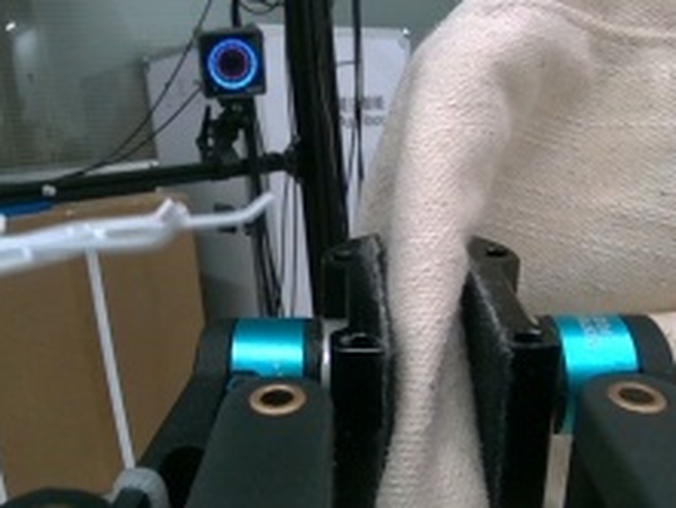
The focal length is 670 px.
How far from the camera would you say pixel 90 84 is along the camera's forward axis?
260.8cm

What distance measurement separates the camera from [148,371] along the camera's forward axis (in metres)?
2.017

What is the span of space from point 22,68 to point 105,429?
138.5 centimetres

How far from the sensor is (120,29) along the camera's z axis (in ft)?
8.701

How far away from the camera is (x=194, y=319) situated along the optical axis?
2.075 meters

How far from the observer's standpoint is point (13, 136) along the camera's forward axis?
2466 mm

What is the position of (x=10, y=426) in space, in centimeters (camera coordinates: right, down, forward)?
(-90.9, 48.1, 183.3)

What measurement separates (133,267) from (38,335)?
1.041 ft

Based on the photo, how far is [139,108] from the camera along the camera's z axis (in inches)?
107.45

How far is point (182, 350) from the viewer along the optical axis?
6.775ft

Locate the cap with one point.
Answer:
(650, 209)

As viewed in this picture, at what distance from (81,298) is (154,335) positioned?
0.242 metres

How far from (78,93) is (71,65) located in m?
0.103

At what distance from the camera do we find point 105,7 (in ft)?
8.577

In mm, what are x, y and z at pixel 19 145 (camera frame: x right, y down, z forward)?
(-1184, -403, 2483)
